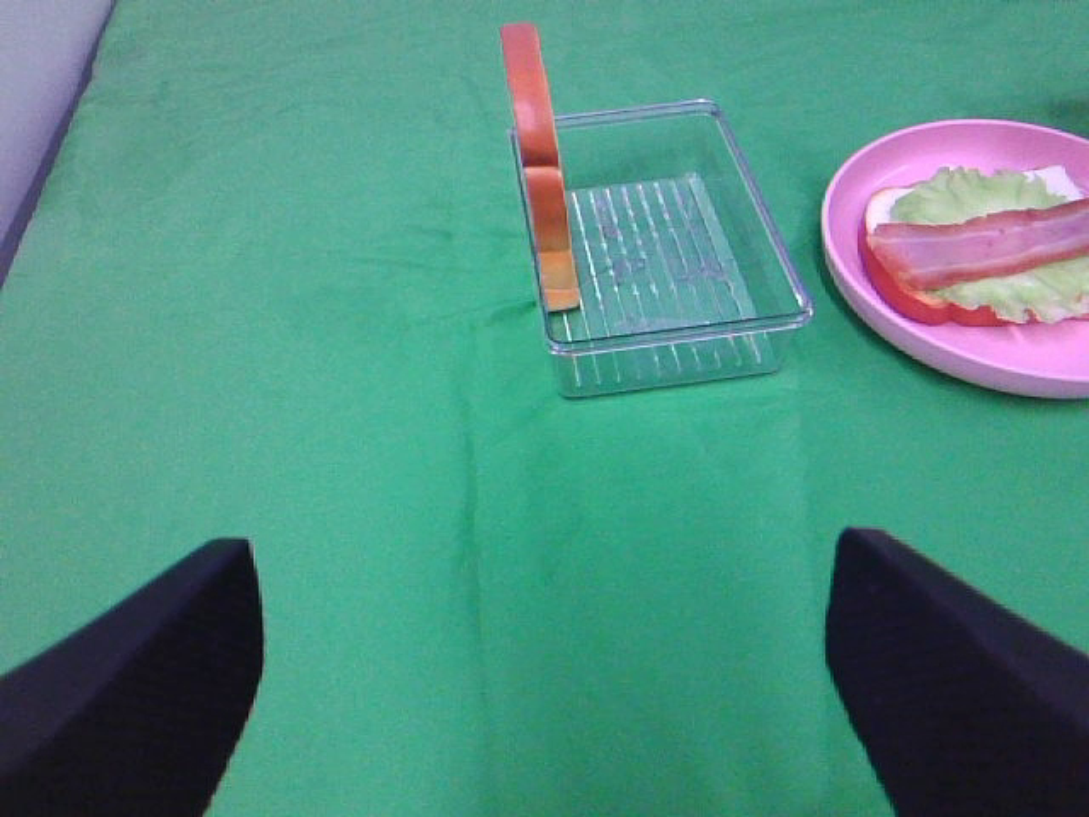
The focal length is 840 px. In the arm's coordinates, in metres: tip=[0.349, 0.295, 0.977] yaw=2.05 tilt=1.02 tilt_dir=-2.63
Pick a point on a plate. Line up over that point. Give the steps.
Plate: pixel (1038, 358)
Spot straight below the gripper: below the image
Gap right in the image: about 0.253 m
Gap up in the image: about 0.225 m
Image right, in the arm's axes = (cos(yaw), sin(yaw)) = (cos(2.05), sin(2.05)) = (-0.461, 0.887)
Image up, in the arm's axes = (-sin(yaw), cos(yaw)) = (-0.887, -0.461)
Move = gap right * image right + gap up * image up = 0.253 * (-0.461, 0.887) + 0.225 * (-0.887, -0.461) = (-0.316, 0.121) m
Target = tip + move = (0.349, 0.295) + (-0.316, 0.121) = (0.033, 0.416) m
Distance to move = sqrt((-0.316)^2 + 0.121^2) = 0.338 m
Lined up already (within 0.02 m)? 0.338 >= 0.02, so no
